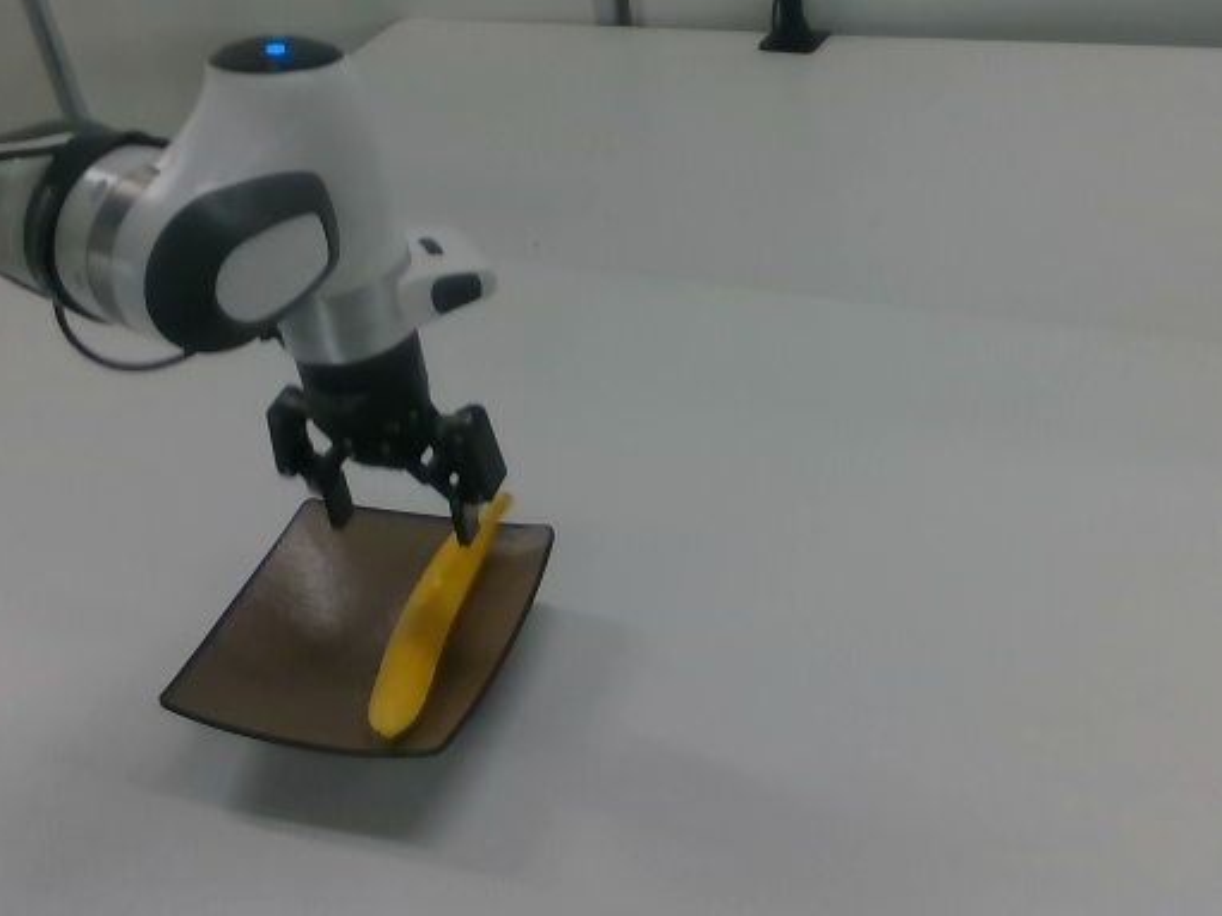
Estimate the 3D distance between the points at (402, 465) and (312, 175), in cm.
22.3
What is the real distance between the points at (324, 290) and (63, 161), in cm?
14.9
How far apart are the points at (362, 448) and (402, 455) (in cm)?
3.3
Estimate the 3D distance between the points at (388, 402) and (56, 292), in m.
0.197
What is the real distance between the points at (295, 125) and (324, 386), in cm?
17.6
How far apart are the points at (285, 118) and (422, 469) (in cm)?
25.6
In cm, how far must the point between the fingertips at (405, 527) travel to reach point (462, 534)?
5.1
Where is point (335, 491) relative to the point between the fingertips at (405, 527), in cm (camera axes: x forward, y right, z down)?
-0.5, -4.5, -2.4
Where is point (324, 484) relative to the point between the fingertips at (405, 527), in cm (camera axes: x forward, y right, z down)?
-2.0, -5.0, -3.0
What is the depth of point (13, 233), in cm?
74.6
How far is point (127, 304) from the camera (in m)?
0.712
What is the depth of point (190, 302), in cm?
70.3
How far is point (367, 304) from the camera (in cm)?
80.8
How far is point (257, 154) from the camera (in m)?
0.725
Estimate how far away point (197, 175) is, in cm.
71.0
